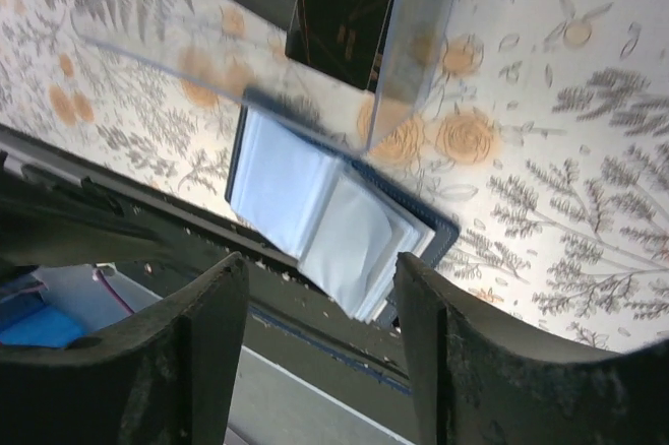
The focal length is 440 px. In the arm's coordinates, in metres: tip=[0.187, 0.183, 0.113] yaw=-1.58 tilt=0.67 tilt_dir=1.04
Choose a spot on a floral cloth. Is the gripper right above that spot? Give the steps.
Floral cloth: pixel (574, 140)
Going straight down, the gripper lands at: (443, 146)
Offset right in the image ≈ 0.058 m
Offset up in the image ≈ 0.018 m
Image right, in the arm's axes = (cos(yaw), sin(yaw)) = (cos(-1.58), sin(-1.58)) = (-0.009, -1.000)
Image up, in the arm's axes = (-sin(yaw), cos(yaw)) = (1.000, -0.009)
Move = offset right × image right + offset up × image up = 0.058 × (-0.009, -1.000) + 0.018 × (1.000, -0.009) = (0.017, -0.058) m
New position = tip + move = (0.187, 0.183) + (0.017, -0.058) = (0.204, 0.125) m
Distance to move = √(0.017² + (-0.058)²) = 0.060 m
Lined up (within 0.02 m)? 0.060 ≥ 0.02, so no
